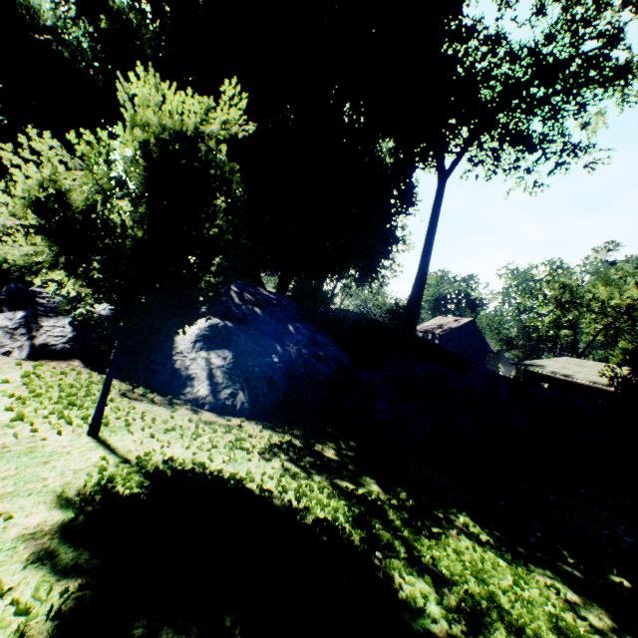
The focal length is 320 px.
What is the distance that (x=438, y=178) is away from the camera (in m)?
16.4

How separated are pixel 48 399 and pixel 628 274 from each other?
170ft

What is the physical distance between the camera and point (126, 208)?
472 cm

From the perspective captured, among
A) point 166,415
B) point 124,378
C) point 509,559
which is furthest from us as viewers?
point 124,378

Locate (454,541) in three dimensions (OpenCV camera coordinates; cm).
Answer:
(182, 300, 429)

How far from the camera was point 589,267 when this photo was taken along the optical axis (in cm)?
7575

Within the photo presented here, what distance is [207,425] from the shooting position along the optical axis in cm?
606

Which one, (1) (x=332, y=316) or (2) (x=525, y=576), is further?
(1) (x=332, y=316)

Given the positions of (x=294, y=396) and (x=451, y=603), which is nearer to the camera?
(x=451, y=603)

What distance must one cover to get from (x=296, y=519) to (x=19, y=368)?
631 centimetres

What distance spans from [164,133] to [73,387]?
4.97 m

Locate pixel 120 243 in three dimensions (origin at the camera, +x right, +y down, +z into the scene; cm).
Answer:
(-236, -89, 378)

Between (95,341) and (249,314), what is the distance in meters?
3.74

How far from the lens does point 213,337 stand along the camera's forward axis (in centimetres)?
774

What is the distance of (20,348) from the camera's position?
272 inches

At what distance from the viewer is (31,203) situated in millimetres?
3609

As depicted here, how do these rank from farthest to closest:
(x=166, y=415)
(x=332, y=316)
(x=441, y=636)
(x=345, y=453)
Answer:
(x=332, y=316) → (x=345, y=453) → (x=166, y=415) → (x=441, y=636)

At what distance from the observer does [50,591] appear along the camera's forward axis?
7.66 ft

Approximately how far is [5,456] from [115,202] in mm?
3380

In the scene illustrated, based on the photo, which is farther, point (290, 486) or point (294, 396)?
point (294, 396)

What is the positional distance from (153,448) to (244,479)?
1.43 metres

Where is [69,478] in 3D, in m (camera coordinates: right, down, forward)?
(-2.82, 1.80, 3.60)

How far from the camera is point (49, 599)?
230 centimetres
